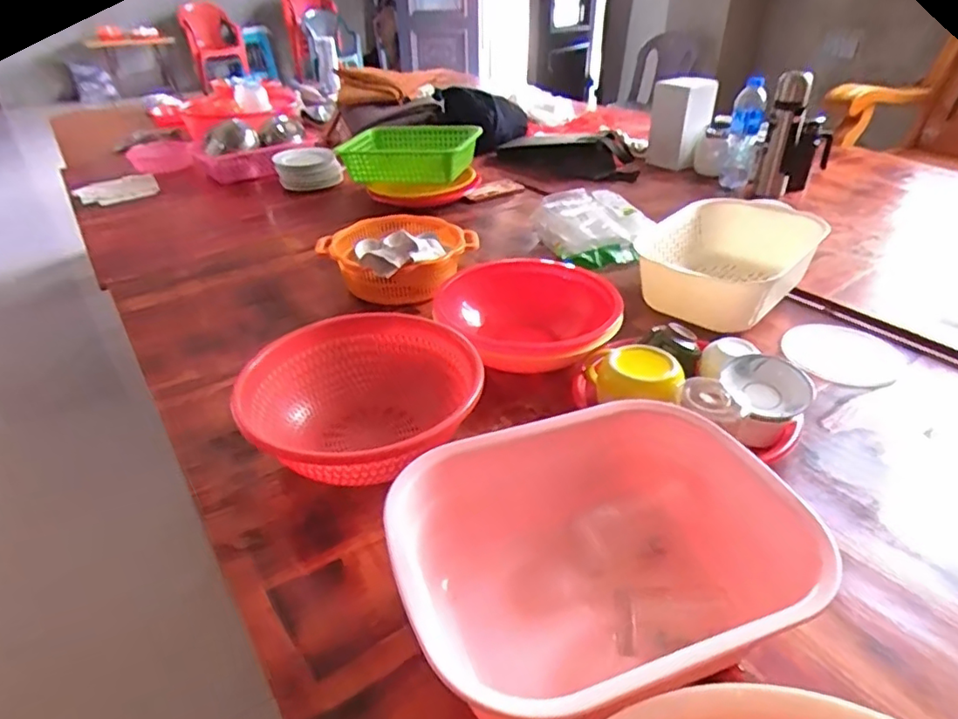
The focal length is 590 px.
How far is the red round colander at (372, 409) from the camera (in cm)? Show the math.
Opposite edges: (230, 394), (481, 394)
Real size ≈ 27.9 cm
Size in pixels = 481 − 230 = 251 px
Depth = focal length × real size / size in pixels = 590 × 27.9 / 251 = 65.6 cm
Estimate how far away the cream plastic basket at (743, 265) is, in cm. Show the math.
Opposite edges: (635, 240), (825, 238)
Real size ≈ 30.1 cm
Size in pixels = √((825 − 635)² + (240 − 238)²) = 190 px
Depth = focal length × real size / size in pixels = 590 × 30.1 / 190 = 93.5 cm
